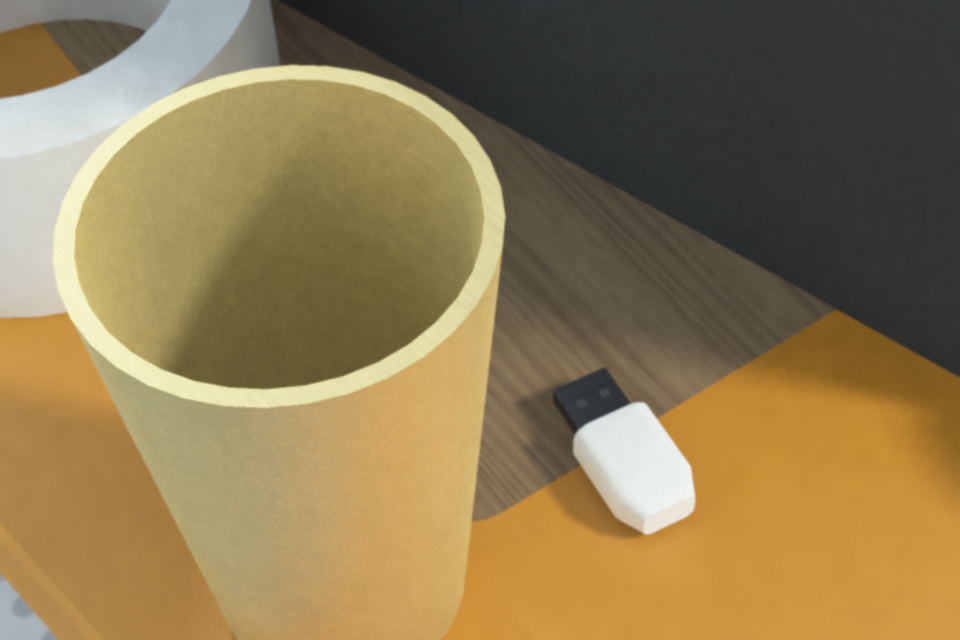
the plug seen at (626, 453) ↔ the cup seen at (296, 289) distance = 7.4 cm
the spot at (245, 168) vs the spot at (667, 326) nearer camera = the spot at (245, 168)
the spot at (162, 157) distance from the spot at (498, 327) = 11.4 cm
